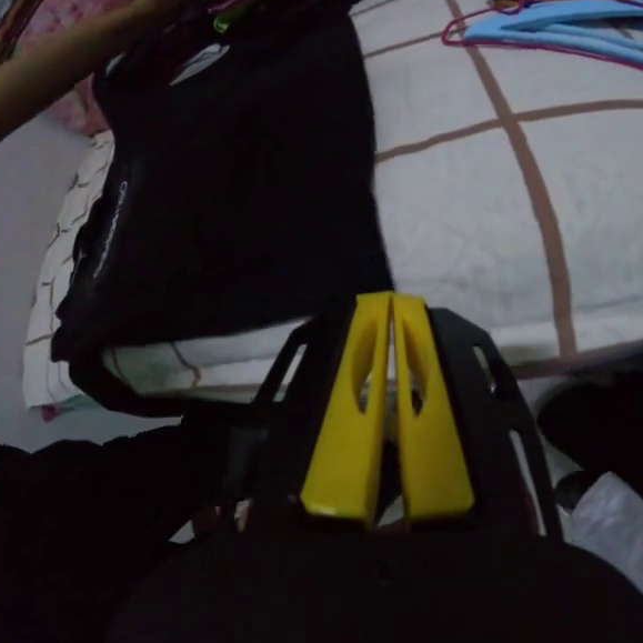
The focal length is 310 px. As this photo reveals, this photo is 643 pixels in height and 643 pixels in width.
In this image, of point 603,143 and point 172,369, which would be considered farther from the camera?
point 172,369

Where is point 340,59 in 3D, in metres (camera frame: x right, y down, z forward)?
(0.005, -0.323, 0.310)

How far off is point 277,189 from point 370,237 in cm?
11.7

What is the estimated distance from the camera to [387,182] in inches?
9.97

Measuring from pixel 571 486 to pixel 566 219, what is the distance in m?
0.452

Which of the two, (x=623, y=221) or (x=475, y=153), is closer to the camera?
(x=623, y=221)

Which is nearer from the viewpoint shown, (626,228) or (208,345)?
(626,228)

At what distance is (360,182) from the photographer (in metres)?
0.264

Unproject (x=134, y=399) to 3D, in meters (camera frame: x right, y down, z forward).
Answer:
(-0.358, 0.137, 0.533)

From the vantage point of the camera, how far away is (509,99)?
0.689 feet

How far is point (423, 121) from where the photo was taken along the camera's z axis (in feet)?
0.829

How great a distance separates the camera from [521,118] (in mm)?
199

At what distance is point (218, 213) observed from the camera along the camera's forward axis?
334mm

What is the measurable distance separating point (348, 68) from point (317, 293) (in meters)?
0.279

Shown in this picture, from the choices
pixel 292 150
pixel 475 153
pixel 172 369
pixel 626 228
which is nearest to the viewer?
pixel 626 228

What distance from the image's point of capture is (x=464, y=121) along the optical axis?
0.228 metres

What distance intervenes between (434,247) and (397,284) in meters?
0.042

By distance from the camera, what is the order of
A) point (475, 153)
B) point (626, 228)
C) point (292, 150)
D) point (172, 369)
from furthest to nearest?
point (172, 369) → point (292, 150) → point (475, 153) → point (626, 228)

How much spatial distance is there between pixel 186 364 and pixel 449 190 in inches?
14.81

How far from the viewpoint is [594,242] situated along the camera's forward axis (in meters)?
0.162

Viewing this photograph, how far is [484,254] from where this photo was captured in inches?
8.07

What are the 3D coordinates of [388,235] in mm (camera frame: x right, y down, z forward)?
(52, -70, 242)

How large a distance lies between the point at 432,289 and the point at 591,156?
0.569ft
